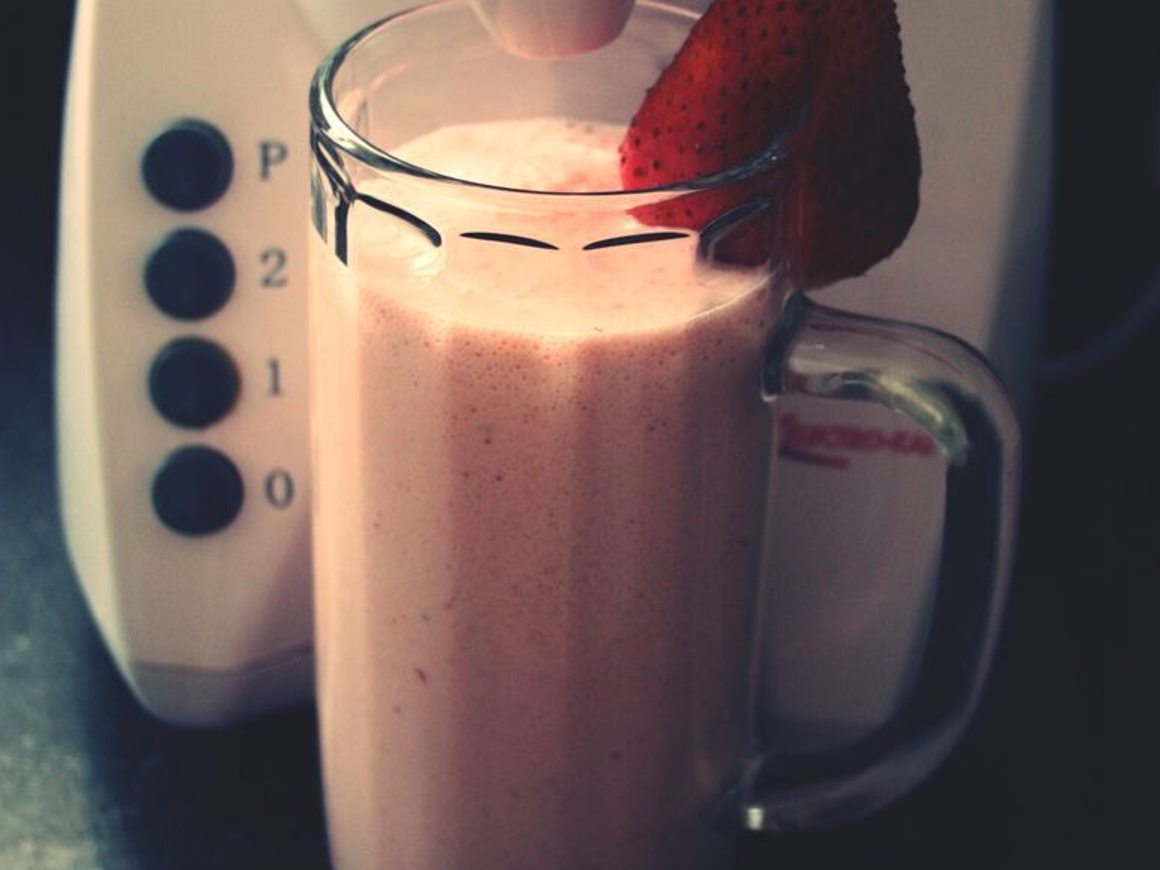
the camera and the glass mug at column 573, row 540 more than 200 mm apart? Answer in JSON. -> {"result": true}
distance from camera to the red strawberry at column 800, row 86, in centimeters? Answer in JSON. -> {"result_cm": 42.2}
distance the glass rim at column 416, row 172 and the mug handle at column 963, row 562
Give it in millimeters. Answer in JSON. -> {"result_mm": 114}
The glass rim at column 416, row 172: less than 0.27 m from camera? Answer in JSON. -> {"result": false}
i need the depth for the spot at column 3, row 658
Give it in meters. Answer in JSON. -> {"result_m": 0.542}
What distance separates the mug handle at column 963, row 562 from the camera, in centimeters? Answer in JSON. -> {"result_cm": 46.5}
